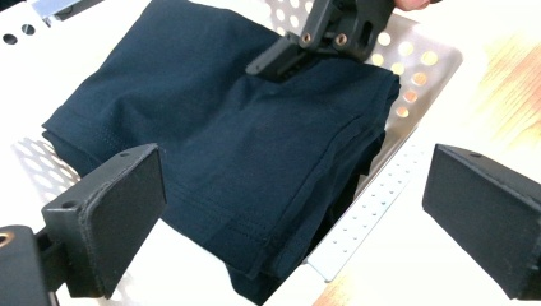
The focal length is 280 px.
> closest to cam between the surface at <271, 37> and the surface at <103, 259>?
The surface at <103, 259>
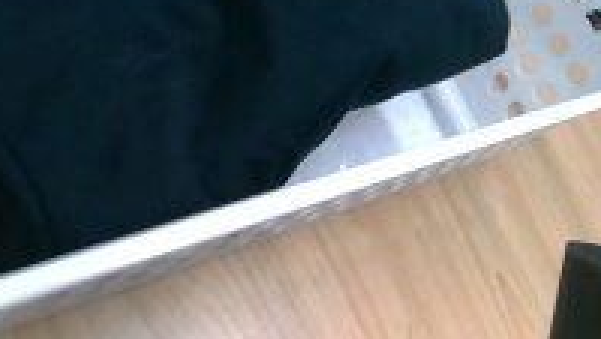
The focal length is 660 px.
> closest to cam between the surface at <524, 64> and the surface at <76, 181>?
The surface at <76, 181>
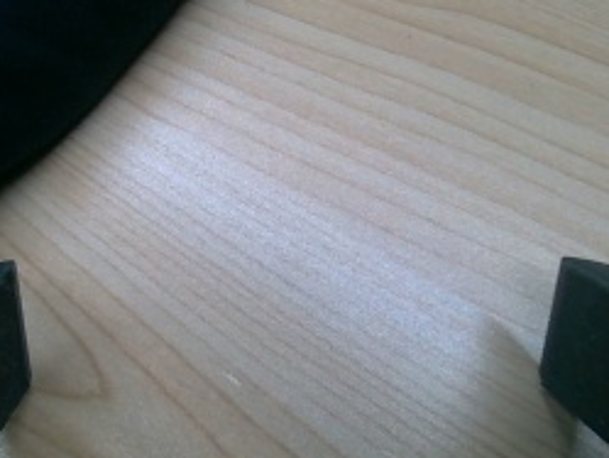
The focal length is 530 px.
> closest to cam between the surface at <372, 446> and the surface at <590, 72>?
The surface at <372, 446>
